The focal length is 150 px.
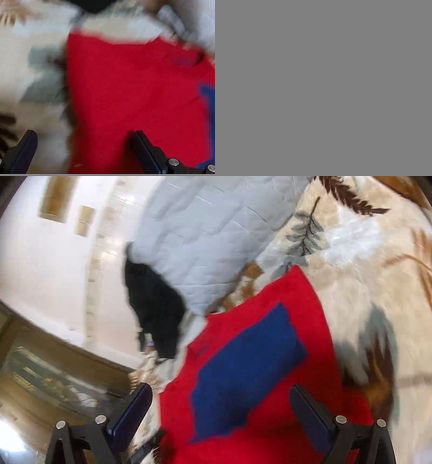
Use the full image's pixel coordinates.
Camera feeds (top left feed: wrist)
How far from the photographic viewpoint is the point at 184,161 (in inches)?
4.91

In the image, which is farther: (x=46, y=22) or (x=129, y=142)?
(x=46, y=22)

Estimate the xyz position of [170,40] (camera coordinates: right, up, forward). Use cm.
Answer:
(13.5, 9.7, 28.0)

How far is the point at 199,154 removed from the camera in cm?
13.3

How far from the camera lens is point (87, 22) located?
0.245 meters

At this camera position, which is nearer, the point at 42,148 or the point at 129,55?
the point at 42,148

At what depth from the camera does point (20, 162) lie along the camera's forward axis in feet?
0.223

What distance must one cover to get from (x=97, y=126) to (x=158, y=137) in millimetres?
61

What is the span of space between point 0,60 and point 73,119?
0.120 m

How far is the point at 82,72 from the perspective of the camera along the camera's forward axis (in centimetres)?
14.3

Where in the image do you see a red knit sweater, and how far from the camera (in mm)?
[132, 96], 145 mm

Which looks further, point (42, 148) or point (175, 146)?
point (175, 146)

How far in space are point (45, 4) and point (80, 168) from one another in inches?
11.95

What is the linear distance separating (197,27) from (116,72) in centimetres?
24.2

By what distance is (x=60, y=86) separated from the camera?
0.150 metres

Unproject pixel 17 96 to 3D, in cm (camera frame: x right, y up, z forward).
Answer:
(-8.9, -0.9, 12.9)

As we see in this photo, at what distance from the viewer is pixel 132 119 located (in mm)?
132

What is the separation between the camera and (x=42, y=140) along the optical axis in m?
0.113
